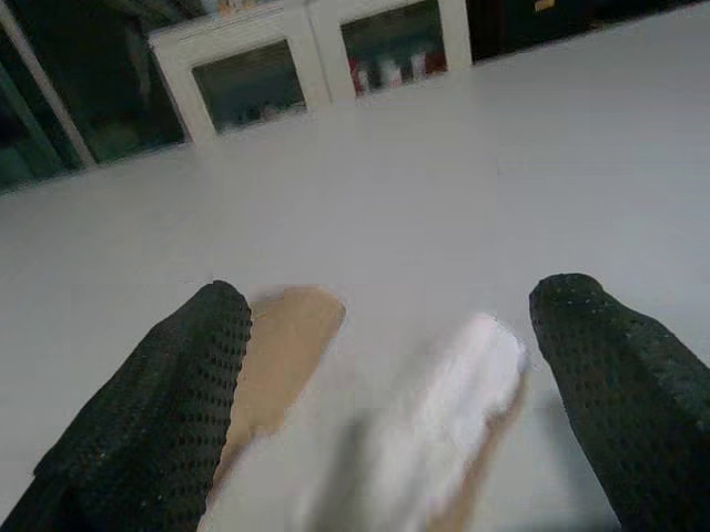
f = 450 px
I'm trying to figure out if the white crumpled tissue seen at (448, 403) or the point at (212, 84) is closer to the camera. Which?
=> The white crumpled tissue seen at (448, 403) sits closer.
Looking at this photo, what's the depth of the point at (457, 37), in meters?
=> Close to 0.997 meters.
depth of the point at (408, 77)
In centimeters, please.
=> Its depth is about 107.5 centimeters.
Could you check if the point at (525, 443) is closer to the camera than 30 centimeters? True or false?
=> true
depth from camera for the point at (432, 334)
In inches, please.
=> 8.1 inches or so.
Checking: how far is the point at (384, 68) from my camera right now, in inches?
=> Estimated at 41.7 inches.
